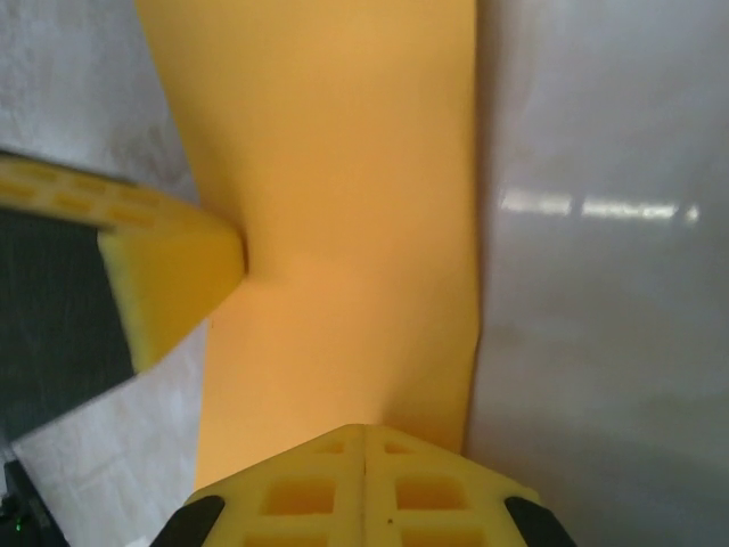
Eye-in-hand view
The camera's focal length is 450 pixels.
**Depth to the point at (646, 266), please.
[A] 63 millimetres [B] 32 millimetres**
[A]

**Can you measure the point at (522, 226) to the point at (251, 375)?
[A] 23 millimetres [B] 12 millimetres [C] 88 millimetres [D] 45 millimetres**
[C]

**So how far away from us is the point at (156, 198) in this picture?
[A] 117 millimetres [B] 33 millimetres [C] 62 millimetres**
[A]

